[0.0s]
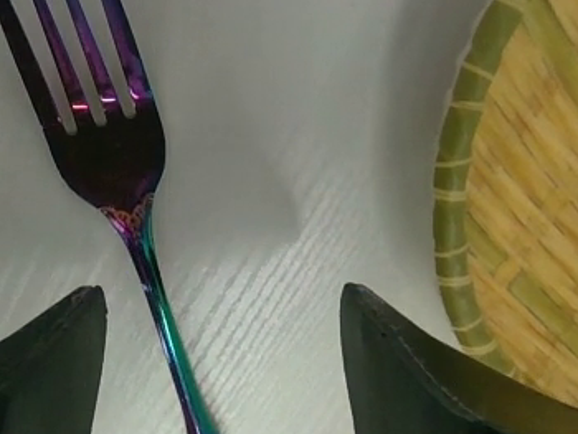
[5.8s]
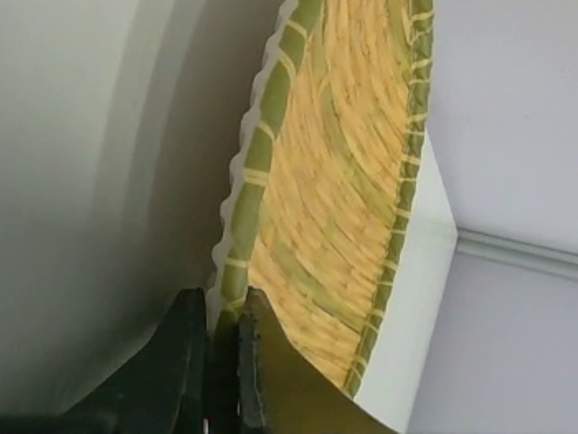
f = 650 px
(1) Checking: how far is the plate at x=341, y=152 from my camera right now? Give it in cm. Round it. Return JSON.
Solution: {"estimate_cm": 21}
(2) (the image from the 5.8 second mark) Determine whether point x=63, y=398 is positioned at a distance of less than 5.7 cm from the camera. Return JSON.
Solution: {"estimate": false}
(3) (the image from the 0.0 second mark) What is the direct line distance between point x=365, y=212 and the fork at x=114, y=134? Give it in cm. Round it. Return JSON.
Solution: {"estimate_cm": 7}
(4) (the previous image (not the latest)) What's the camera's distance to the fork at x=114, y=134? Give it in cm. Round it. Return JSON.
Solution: {"estimate_cm": 15}
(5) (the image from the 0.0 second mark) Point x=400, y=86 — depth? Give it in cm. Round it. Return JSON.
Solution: {"estimate_cm": 16}
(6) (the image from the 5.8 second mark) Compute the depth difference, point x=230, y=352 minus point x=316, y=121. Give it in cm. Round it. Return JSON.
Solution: {"estimate_cm": -9}
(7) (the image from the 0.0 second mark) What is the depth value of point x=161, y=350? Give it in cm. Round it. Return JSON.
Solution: {"estimate_cm": 17}
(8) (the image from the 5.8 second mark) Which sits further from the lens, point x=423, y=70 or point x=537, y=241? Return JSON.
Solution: {"estimate": "point x=537, y=241"}
